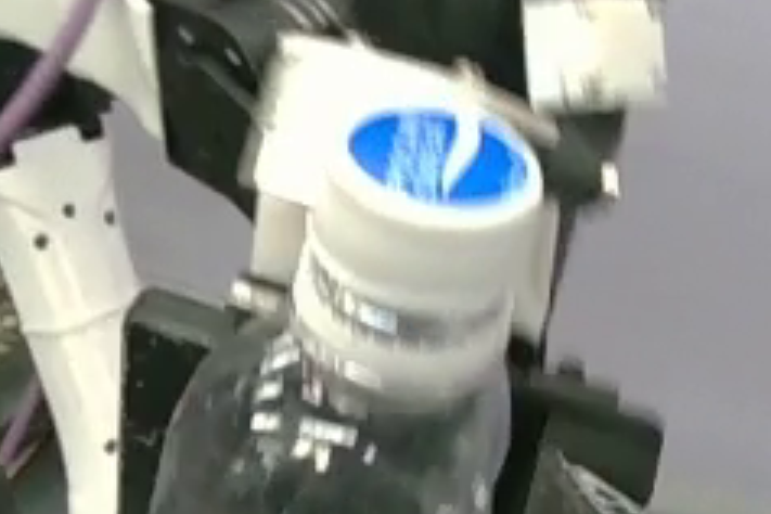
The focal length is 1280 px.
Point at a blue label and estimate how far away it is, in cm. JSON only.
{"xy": [427, 154], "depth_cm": 17.0}
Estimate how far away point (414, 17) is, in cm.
29.3
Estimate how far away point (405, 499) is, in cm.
18.4
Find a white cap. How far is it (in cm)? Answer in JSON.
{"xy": [421, 235], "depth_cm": 16.2}
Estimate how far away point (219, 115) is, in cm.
35.0
